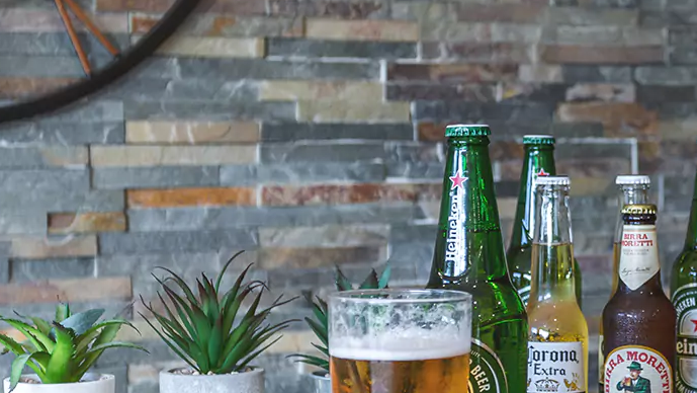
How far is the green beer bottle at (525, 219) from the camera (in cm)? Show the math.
Endpoints: (546, 135), (579, 304)
Real size ≈ 16.8 cm
Apparent size = √((579 − 546)² + (304 − 135)²) = 172 px
Focal length ≈ 1310 px
Distance = focal length × real size / apparent size = 1310 × 16.8 / 172 = 128.0 cm
